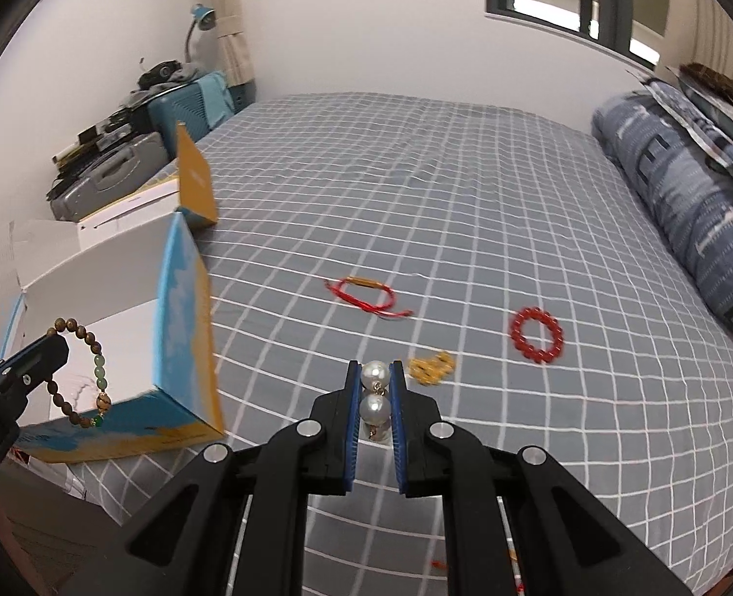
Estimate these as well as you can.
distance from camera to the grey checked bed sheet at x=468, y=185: 575 millimetres
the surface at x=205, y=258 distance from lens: 421 millimetres
